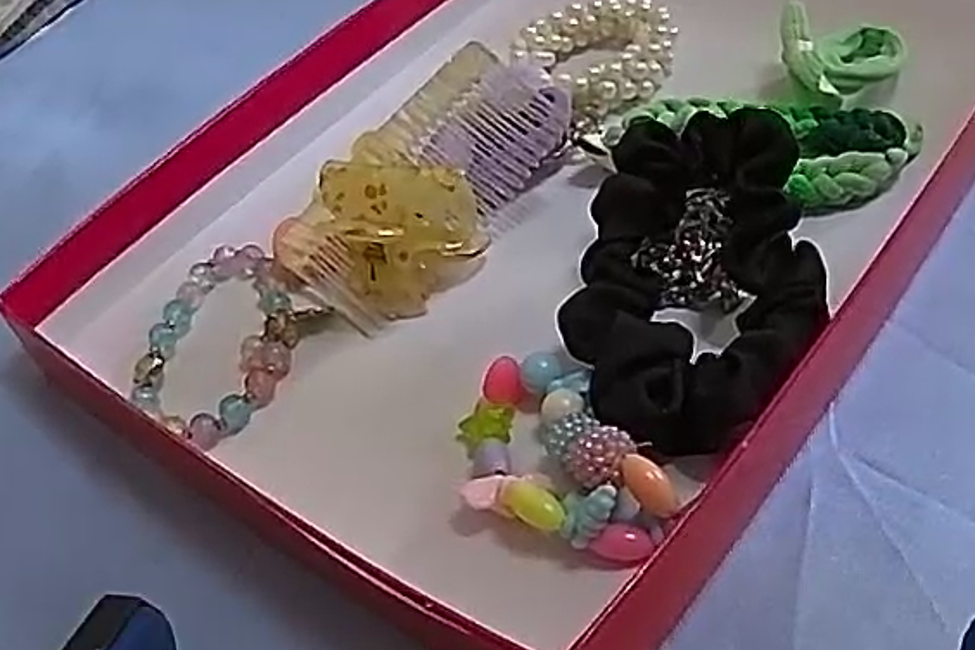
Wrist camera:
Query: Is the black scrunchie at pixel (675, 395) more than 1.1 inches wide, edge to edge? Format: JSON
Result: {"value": true}
